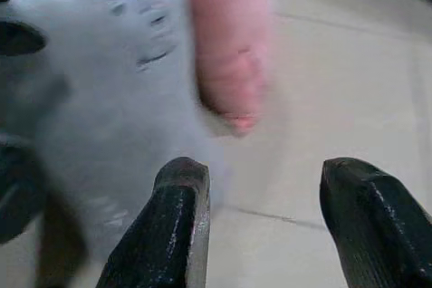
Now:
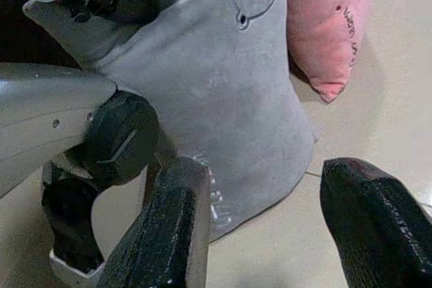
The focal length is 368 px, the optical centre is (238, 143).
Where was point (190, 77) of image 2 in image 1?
[91, 119]
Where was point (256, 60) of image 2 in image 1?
[161, 100]
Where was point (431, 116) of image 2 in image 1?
[334, 147]
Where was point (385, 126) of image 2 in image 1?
[294, 158]
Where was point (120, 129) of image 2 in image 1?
[7, 178]
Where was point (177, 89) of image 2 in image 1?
[77, 132]
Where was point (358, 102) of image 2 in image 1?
[268, 137]
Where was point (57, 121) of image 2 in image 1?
out of view
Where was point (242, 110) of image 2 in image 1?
[149, 150]
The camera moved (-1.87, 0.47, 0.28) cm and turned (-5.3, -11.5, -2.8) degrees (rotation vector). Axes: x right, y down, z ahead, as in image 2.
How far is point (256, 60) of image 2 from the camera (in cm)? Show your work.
Match in image 1: (161, 100)
Lens distortion: small
Corrected for the turn = (161, 100) rotated by (5.3, 11.5, 2.8) degrees = (238, 64)
Parallax in x = 238 − 256 = -18 px
Pixels from centre = 238 − 238 = 0 px
Depth = (focal length × move right − pixels from centre × move ahead) / parallax = (368 × (-1.87) − 0 × 0.28) / (-18) = (-688.16 − 0) / (-18) = -688.16 / (-18) = 38.2 cm
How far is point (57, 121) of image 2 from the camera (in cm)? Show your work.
Match in image 1: out of view, so can't triangulate
Depth ≈ 27.4 cm
